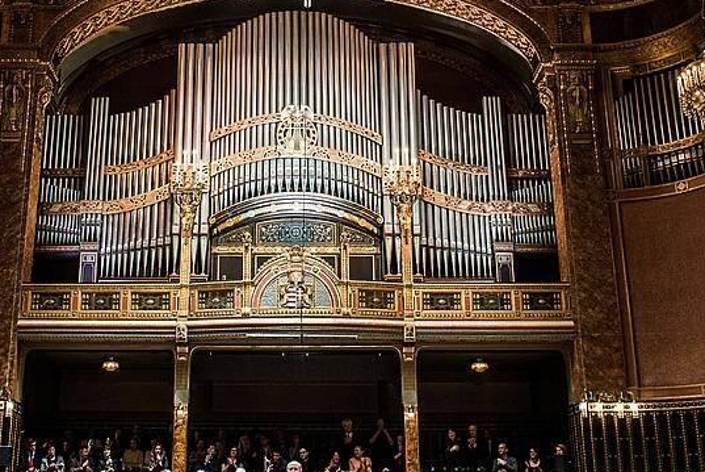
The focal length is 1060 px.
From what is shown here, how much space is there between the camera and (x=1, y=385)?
13.6 metres

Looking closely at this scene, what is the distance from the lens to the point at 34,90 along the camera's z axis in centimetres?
1497

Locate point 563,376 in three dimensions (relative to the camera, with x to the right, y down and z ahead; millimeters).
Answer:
(3112, 2056, 16299)

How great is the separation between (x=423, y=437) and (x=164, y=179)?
5476 millimetres

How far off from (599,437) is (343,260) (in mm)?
3954

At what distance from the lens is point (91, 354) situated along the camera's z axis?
48.8 feet

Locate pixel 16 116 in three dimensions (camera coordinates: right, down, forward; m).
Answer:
(-4.78, -1.69, 14.75)

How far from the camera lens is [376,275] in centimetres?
1477

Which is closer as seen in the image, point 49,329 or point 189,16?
point 49,329

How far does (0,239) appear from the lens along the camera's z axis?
14.2m

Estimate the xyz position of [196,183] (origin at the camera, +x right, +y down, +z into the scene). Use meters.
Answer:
(-2.22, -0.75, 14.97)

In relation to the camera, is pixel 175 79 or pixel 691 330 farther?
pixel 175 79

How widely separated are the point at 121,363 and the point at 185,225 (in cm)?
289

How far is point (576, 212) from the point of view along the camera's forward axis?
14828mm

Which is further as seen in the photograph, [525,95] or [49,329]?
[525,95]

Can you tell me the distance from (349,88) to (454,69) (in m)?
2.14

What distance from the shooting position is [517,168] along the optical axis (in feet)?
52.4

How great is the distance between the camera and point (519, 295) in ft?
48.1

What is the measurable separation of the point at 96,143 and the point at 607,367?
312 inches

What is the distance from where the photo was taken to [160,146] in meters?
15.6

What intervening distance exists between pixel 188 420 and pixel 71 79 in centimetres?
562
